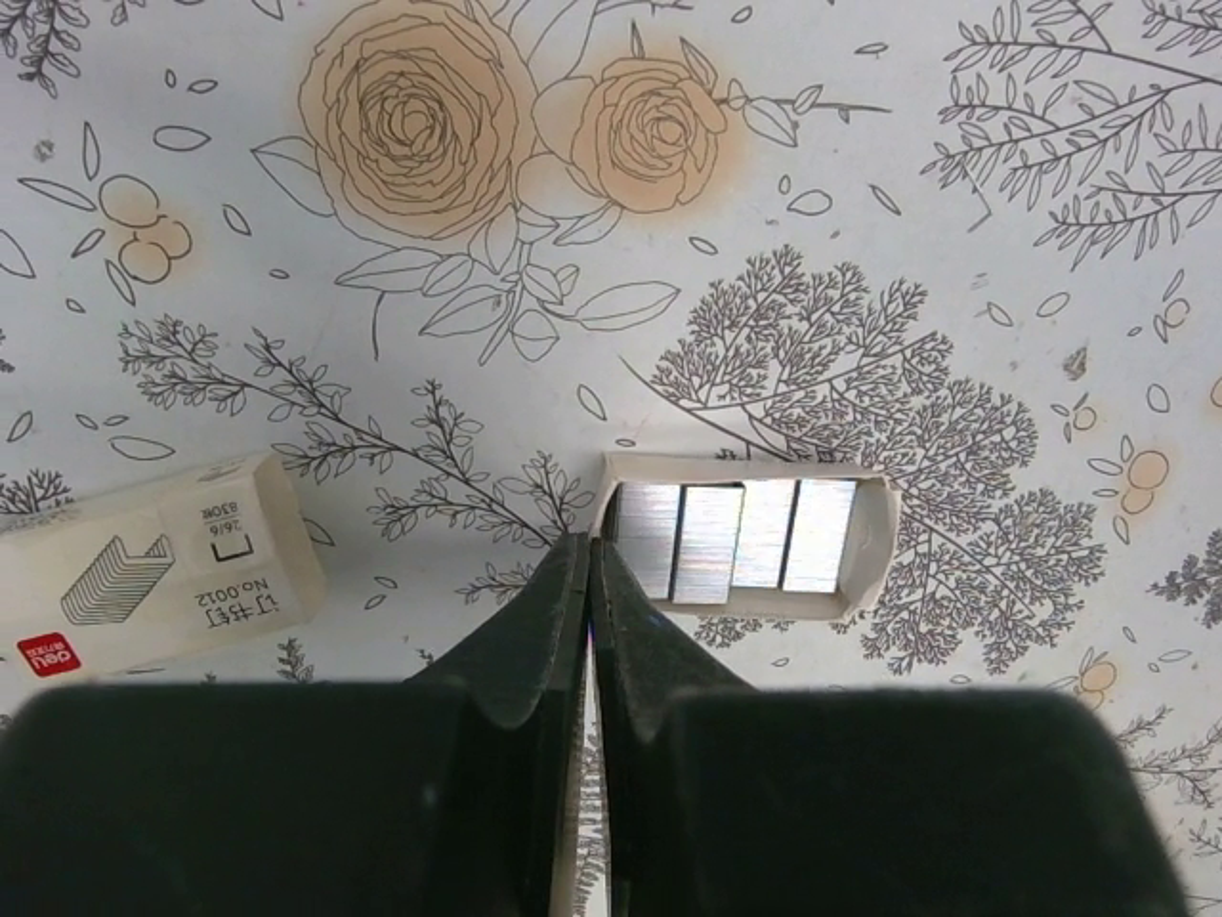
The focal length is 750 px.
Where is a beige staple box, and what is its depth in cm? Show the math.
Position in the image: (153, 570)
Opposite edges: (128, 489), (172, 655)
Span in the image = √((172 - 128)² + (655 - 489)²) = 172 px
Real span ≈ 3.2 cm
Depth = focal length · real span / span in the image = 750 · 3.2 / 172 = 14.0 cm
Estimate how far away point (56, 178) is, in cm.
12.5
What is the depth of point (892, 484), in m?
0.167
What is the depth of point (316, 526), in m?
0.153
